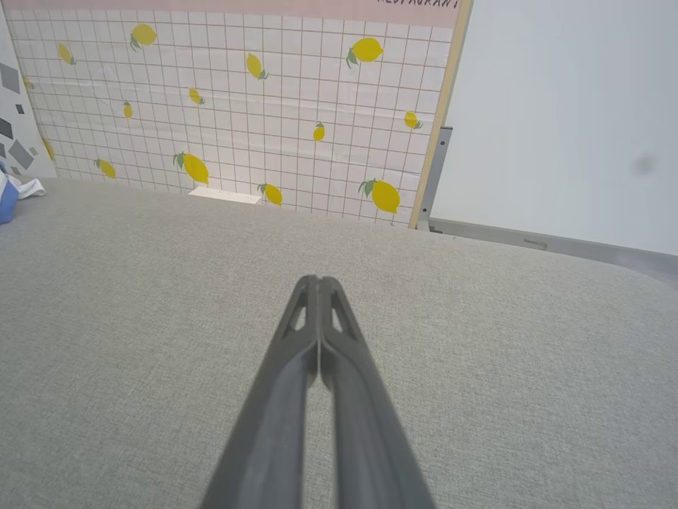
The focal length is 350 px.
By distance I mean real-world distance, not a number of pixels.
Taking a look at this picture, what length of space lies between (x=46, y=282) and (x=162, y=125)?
80.9 centimetres

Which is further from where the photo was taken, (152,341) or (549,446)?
(152,341)

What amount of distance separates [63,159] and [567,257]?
4.644ft

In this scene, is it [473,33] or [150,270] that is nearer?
[150,270]

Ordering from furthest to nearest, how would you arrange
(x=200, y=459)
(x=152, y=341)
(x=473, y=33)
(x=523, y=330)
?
(x=473, y=33) > (x=523, y=330) > (x=152, y=341) > (x=200, y=459)

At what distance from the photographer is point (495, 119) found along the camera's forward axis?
3.263 ft

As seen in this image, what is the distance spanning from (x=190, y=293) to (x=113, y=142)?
98.0 cm

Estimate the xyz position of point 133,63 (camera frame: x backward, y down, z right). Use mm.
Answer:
(-900, -527, -561)

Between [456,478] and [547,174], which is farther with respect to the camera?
[547,174]

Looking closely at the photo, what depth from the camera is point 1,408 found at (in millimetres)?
225

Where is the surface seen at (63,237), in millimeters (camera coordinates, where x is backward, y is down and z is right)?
(-388, -21, -331)

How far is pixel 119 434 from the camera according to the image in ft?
0.737

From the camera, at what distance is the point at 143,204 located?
1.591 ft

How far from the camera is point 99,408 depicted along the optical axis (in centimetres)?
23.6

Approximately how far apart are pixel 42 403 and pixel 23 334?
0.257 ft

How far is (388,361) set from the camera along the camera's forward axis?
295 millimetres

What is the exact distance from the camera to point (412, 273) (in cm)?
40.5

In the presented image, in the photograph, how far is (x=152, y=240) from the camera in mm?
402

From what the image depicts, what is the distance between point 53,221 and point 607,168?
128.4cm

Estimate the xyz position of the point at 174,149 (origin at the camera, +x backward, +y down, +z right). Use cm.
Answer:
(-101.8, -31.9, -49.7)

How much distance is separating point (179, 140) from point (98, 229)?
68.5 centimetres

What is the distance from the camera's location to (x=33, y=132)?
3.449 feet

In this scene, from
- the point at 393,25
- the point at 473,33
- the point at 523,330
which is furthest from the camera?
the point at 473,33
